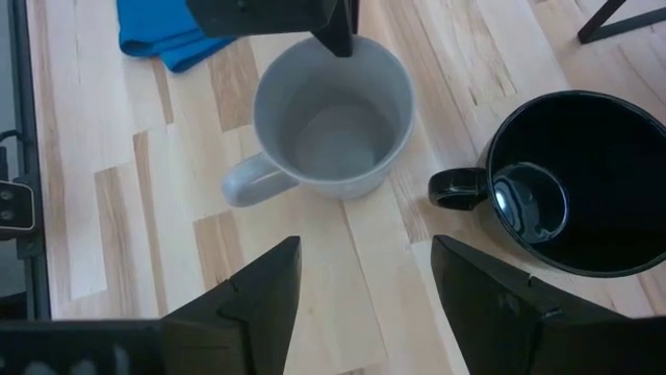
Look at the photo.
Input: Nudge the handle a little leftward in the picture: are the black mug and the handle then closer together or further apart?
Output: further apart
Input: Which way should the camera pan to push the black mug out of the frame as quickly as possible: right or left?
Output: left
